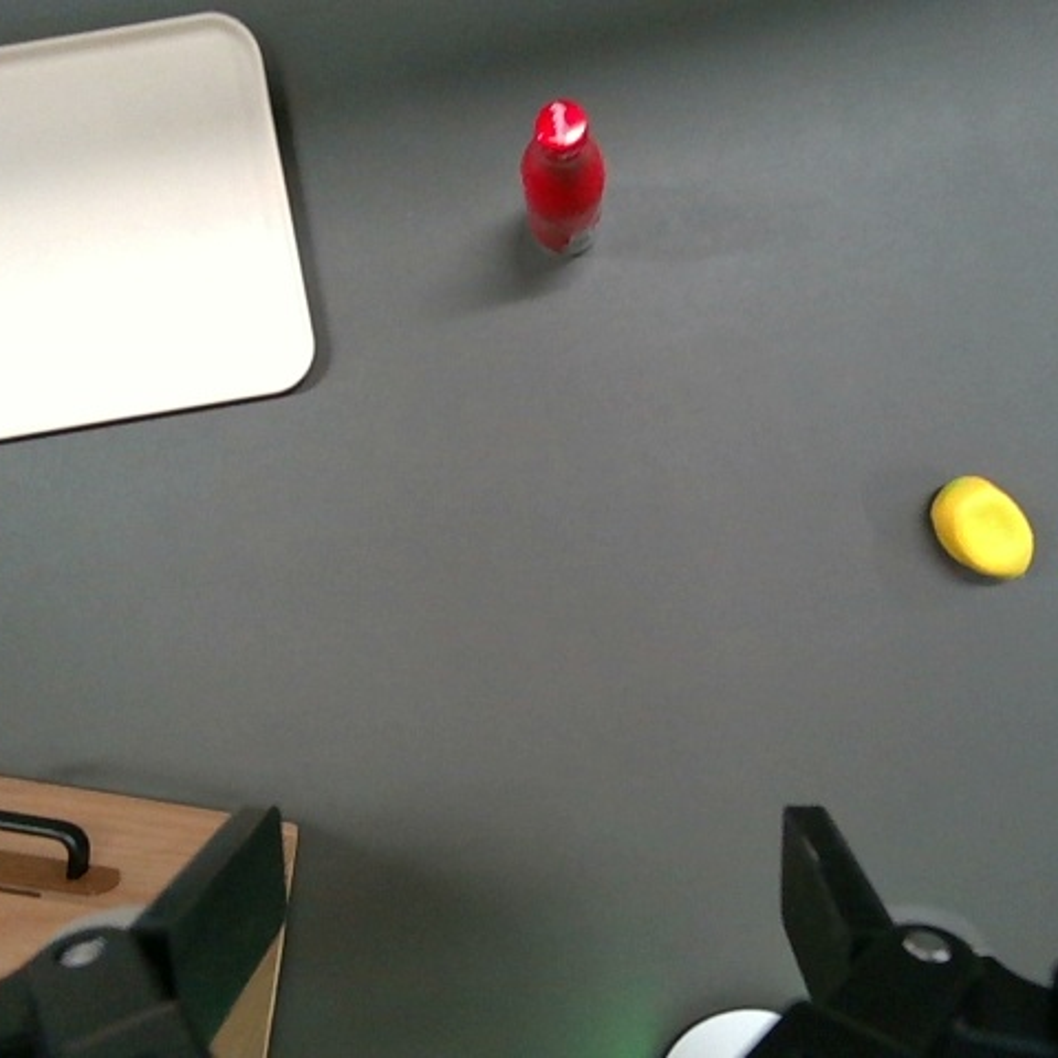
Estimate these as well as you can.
Question: Name the side of the red bottle seen at (x=563, y=164) where the handle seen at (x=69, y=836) isn't, left or right.
a. left
b. right
Answer: b. right

Question: If the robot finishes with the handle and moves on to the yellow lemon, is its sideways motion in the image to the right or left?
a. left
b. right
Answer: b. right

Question: If you slide a sheet of paper down over the printed photo from its top edge, which of the red bottle seen at (x=563, y=164) or the handle gets hidden first?
a. the red bottle
b. the handle
Answer: a. the red bottle

Question: When passing the red bottle seen at (x=563, y=164) over to the yellow lemon, does the object travel rightward in the photo?
a. yes
b. no
Answer: a. yes

Question: If a waterline drawn on the image rose steadily from its bottom edge, which of the handle or the red bottle seen at (x=563, y=164) would it reach first?
a. the red bottle
b. the handle
Answer: b. the handle

